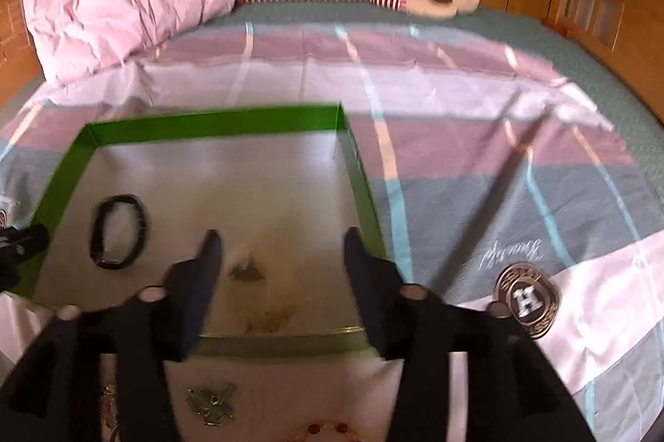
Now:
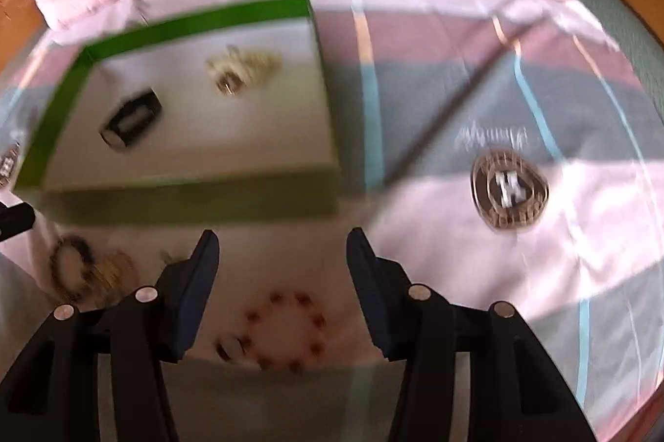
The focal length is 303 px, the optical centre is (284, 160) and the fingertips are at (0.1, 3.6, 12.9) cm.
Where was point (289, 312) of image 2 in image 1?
[326, 439]
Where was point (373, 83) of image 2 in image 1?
[400, 203]
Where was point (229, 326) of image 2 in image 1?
out of view
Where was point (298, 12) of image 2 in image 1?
[329, 125]
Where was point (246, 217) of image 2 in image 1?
[281, 355]
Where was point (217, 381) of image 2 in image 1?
out of view
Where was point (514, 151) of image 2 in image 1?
[530, 265]
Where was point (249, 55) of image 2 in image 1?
[273, 169]
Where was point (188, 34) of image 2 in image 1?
[206, 135]
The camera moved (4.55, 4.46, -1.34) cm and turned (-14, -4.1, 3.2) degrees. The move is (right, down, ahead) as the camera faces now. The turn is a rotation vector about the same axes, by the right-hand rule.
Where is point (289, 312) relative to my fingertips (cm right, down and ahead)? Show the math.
Match in image 1: (326, 439)
Lens distortion: too large to triangulate
Depth by eye ≈ 18.6 cm
Right of the camera ≈ 0.3 cm
Down from the camera ≈ 10.3 cm
Offset = (right, down, depth) − fingertips = (0.3, 10.3, 18.6) − (0.1, 3.6, 12.9) = (0.2, 6.7, 5.7) cm
Is that point where the fingertips would close? no
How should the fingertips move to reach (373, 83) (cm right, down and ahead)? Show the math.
Match in image 1: (400, 203)
Lens distortion: small
Corrected for the turn = (400, 203) rotated by (14, 4.1, -3.2) degrees = (426, 121)
Parallax in x = 426 − 373 = 53 px
Pixels from centre = 426 − 284 = 142 px
Depth = (focal length × move right − pixels from centre × move ahead) / parallax = (303 × 4.55 − 142 × (-1.34)) / 53 = (1378.65 − (-190.28)) / 53 = 1568.93 / 53 = 29.6 cm
Right of the camera ≈ 9.2 cm
Down from the camera ≈ -7.9 cm
Offset = (right, down, depth) − fingertips = (9.2, -7.9, 29.6) − (0.1, 3.6, 12.9) = (9.1, -11.5, 16.7) cm
Is that point where the fingertips would close? no
